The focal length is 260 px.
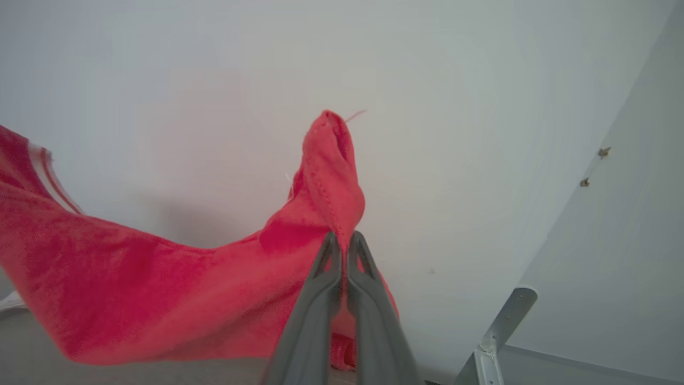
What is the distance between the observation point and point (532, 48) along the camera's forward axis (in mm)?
231

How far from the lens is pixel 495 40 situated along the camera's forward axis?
231 mm

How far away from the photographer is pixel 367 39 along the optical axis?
0.254 metres
